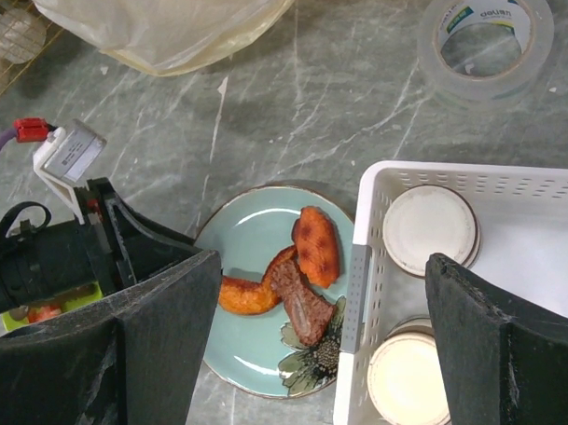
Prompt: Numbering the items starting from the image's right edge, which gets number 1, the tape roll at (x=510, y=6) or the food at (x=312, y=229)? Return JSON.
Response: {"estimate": "the tape roll"}

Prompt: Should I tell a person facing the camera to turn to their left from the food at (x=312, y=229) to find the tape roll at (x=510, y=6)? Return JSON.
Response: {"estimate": "yes"}

